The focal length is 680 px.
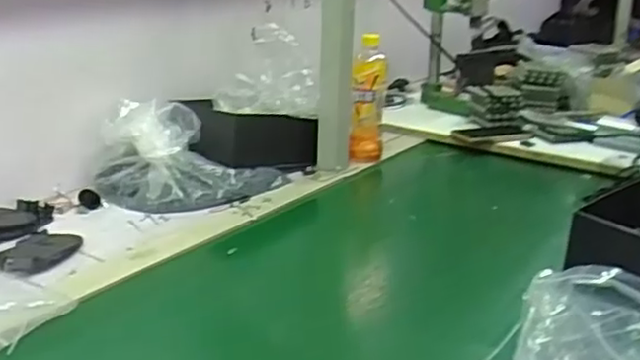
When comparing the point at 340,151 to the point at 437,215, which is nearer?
the point at 340,151

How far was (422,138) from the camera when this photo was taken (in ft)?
4.349

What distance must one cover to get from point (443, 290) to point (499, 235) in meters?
0.230

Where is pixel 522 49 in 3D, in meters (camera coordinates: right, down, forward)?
(0.436, -0.279, 1.457)

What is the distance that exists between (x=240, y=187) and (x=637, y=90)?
0.940 m

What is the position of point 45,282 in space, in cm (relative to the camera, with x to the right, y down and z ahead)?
(-31.3, 11.7, 77.5)

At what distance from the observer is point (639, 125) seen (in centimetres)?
110.5

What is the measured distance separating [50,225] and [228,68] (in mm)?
430

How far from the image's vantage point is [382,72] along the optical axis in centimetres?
115.8

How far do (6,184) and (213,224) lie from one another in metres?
0.310

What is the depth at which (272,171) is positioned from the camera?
1099 mm

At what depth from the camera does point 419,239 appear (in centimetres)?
162.0

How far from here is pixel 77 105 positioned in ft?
3.364

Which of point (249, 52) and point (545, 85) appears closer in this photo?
point (249, 52)

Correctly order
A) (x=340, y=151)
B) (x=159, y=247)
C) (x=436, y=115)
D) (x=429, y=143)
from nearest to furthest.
(x=159, y=247), (x=340, y=151), (x=429, y=143), (x=436, y=115)

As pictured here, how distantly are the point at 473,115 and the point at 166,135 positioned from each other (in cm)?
67.7

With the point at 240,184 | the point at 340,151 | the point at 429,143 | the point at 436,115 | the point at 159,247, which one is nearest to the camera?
the point at 159,247

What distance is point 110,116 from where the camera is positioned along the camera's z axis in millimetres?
1060

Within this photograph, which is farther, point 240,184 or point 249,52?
point 249,52

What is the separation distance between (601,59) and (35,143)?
1.109 meters

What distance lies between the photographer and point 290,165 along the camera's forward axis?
1.139 metres

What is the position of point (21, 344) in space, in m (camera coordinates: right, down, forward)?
(-0.289, 0.159, 0.657)

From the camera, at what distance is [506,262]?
1437 mm
